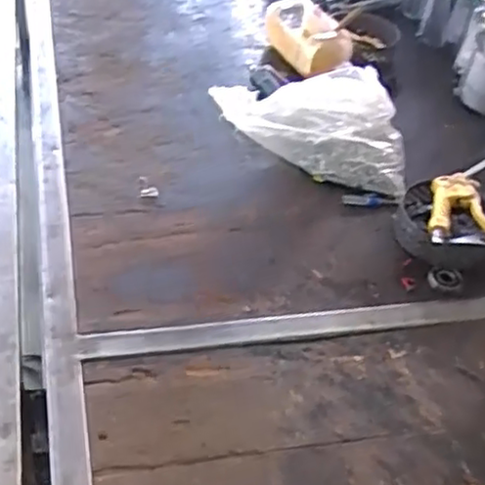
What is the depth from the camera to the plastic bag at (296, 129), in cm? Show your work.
Edges: (216, 106), (395, 107)
Actual span across the view ≈ 25.7 cm
Span in the image = √((395 − 216)² + (107 − 106)²) = 179 px
Focal length ≈ 700 px
Depth = focal length × actual span / span in the image = 700 × 25.7 / 179 = 100.5 cm
